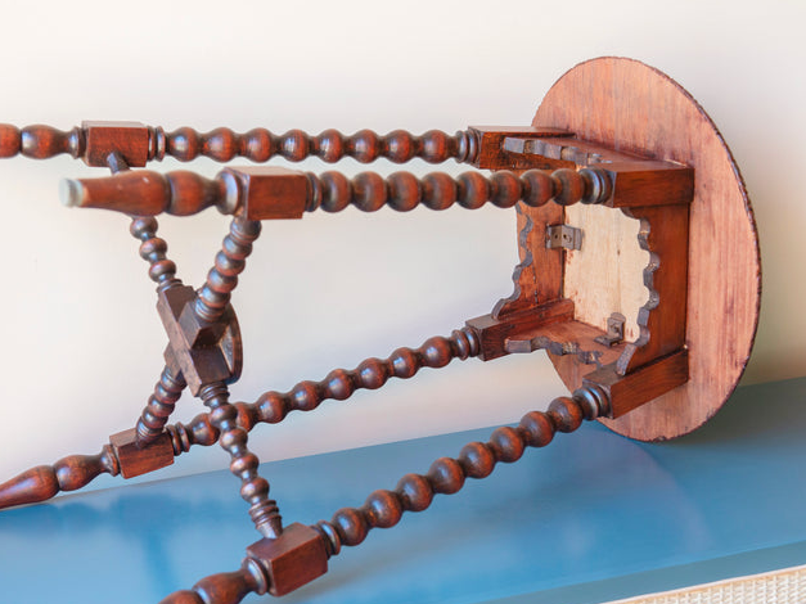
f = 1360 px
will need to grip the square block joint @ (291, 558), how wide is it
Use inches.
Best guess: 1.8 inches.

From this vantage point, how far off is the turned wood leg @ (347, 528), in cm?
Maybe 109.9 centimetres.

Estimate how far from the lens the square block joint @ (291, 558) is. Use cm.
Roughly 107.0 centimetres from the viewpoint.

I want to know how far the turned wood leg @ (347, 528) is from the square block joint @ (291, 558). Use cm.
approx 5.6 centimetres

